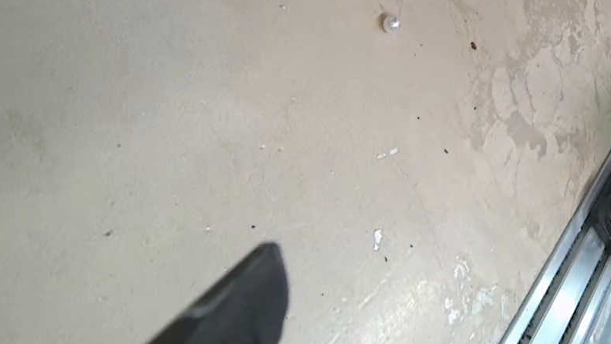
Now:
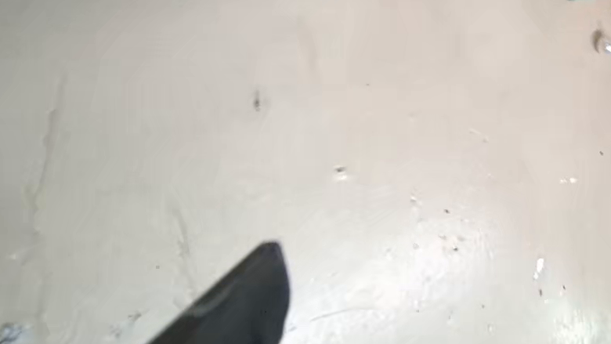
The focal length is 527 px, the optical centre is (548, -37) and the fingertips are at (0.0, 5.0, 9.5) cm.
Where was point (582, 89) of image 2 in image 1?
[379, 69]
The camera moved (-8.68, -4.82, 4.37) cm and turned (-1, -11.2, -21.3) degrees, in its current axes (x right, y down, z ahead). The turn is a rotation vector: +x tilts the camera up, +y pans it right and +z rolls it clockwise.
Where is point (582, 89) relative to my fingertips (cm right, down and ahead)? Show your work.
Same point in image 1: (379, 69)
Lens distortion: small
Without the rotation = (379, 69) rotated by (1, 11.2, 21.3) degrees = (462, 8)
Parallax in x = 462 − 582 = -120 px
Pixels from centre = 462 − 548 = -86 px
Depth = (focal length × move right − pixels from centre × move ahead) ÷ parallax = (527 × (-8.68) − (-86) × 4.37) ÷ (-120) = (-4574.36 − (-375.82)) ÷ (-120) = -4198.54 ÷ (-120) = 35.0 cm
Right of the camera ≈ 2.3 cm
Down from the camera ≈ 7.9 cm
Offset = (right, down, depth) − fingertips = (2.3, 7.9, 35.0) − (0.0, 5.0, 9.5) = (2.3, 2.9, 25.5) cm
Would closing now pinch that exact spot? no
